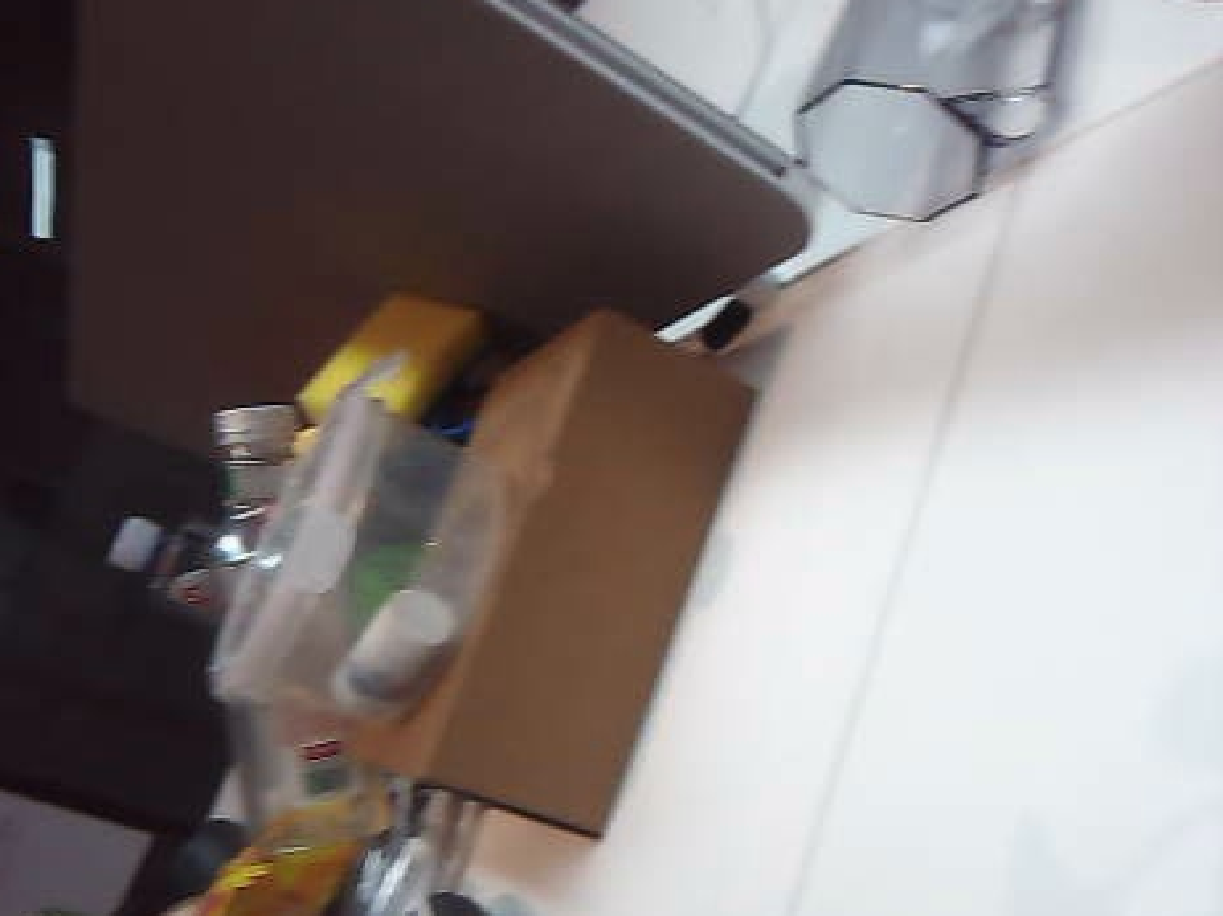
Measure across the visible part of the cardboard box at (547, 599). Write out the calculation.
True size ≈ 23.5 cm
Edges: (476, 795), (645, 330)
Size in pixels = √((645 − 476)² + (795 − 330)²) = 495 px
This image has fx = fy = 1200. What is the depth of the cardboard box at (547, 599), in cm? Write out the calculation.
Distance from the camera = focal length × true size / size in pixels = 1200 × 23.5 / 495 = 57.0 cm
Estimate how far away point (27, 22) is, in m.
2.822
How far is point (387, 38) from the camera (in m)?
0.495
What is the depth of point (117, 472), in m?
2.832
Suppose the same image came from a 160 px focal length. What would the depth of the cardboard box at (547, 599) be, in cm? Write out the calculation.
Distance from the camera = focal length × true size / size in pixels = 160 × 23.5 / 495 = 7.6 cm
